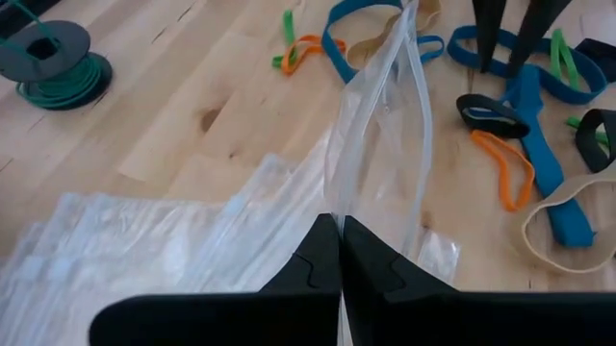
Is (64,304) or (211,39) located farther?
(211,39)

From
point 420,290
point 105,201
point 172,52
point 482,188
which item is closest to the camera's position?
point 420,290

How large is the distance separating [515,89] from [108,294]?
351 millimetres

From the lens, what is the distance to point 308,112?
0.266 metres

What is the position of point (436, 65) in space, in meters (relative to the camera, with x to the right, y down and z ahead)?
(0.124, -0.109, 0.306)

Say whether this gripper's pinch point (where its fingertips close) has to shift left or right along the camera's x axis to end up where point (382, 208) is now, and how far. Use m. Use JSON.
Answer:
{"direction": "right", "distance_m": 0.042}

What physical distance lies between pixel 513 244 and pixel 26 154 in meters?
0.362

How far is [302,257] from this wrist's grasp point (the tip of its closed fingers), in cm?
3.9

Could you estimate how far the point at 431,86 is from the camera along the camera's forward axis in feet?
0.954

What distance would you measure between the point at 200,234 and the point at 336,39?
0.227m

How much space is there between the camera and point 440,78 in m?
0.297

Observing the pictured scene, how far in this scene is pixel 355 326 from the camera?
78 millimetres

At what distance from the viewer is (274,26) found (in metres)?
0.322

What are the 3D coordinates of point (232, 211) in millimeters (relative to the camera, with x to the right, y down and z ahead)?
(-54, 25, 215)

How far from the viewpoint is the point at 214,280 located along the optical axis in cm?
19.1

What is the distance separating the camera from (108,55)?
290 millimetres

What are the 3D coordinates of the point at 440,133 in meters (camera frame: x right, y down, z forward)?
(0.110, -0.036, 0.263)

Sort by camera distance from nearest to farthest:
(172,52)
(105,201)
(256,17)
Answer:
(105,201) → (172,52) → (256,17)

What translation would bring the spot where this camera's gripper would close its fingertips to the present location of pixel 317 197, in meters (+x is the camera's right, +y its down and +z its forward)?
(-0.006, -0.003, 0.116)

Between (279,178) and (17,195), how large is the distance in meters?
0.183

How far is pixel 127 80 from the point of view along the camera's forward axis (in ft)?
0.902

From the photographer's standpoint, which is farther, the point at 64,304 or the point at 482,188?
the point at 482,188

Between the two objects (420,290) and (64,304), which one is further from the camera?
(64,304)

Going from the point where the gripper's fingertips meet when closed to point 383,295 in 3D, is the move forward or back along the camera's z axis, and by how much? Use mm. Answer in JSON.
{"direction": "back", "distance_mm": 51}

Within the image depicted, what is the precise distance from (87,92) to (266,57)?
0.514 feet

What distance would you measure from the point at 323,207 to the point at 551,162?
0.611 feet

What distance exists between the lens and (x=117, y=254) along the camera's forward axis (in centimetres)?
19.6
